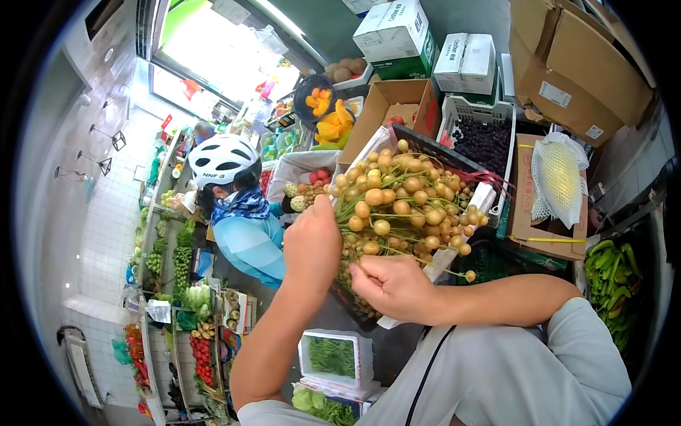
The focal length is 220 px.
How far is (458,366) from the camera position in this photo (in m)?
0.232

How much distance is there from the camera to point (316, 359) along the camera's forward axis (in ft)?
5.033

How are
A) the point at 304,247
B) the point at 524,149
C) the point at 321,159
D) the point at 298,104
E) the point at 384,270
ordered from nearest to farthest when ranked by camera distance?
the point at 384,270
the point at 304,247
the point at 524,149
the point at 321,159
the point at 298,104

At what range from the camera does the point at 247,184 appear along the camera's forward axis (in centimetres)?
68.3

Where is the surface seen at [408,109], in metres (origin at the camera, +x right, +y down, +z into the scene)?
(0.334, -0.580, 1.083)

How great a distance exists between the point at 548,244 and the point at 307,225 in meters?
0.844

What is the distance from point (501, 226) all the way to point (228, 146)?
3.739 feet

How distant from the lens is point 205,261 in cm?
327.1

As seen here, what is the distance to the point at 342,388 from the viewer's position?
3.950 feet

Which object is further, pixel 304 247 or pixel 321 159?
pixel 321 159

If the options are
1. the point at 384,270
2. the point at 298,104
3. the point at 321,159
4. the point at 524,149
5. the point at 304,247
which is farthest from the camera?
the point at 298,104

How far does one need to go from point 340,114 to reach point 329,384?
6.229 ft

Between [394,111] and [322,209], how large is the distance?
1064 mm

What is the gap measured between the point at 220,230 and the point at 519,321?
31.93 inches

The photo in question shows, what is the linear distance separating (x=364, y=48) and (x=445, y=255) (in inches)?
37.70

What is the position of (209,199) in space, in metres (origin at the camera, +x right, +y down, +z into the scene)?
(-0.490, -0.053, 0.659)

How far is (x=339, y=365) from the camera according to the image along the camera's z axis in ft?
4.731

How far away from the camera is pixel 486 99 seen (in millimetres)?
778

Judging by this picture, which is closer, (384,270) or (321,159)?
(384,270)

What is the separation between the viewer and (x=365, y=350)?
1.354 m

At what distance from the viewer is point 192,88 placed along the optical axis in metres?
2.191

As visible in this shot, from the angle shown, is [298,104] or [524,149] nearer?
[524,149]

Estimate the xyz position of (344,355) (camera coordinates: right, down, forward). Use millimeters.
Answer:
(-31, 1069, 1407)
